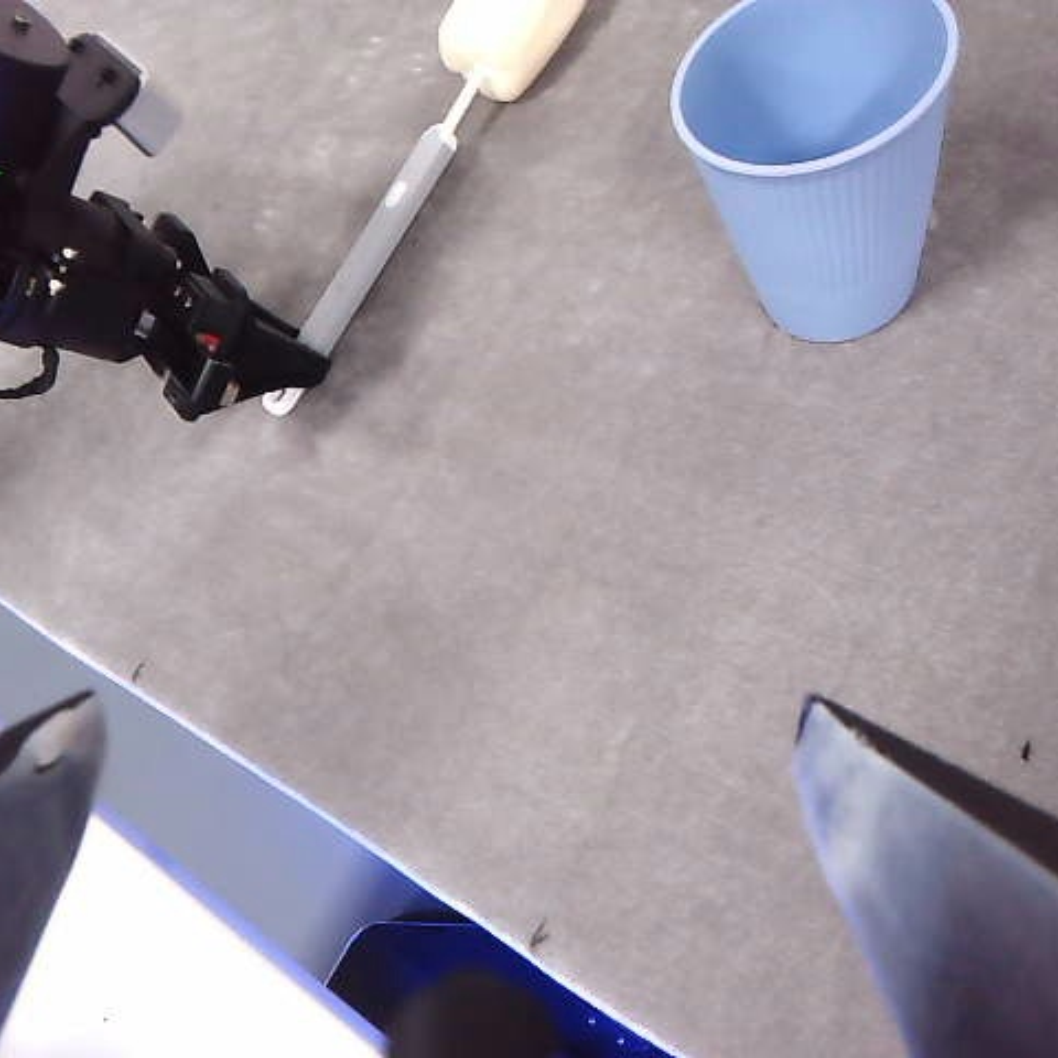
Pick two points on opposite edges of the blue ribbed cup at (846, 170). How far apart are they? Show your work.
True span ~ 7.2 cm
Endpoints: (702, 170), (935, 170)
Span in the image = 935 - 702 = 233 px
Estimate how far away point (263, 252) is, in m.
0.542
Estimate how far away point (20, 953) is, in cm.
10.4
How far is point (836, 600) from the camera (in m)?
0.341
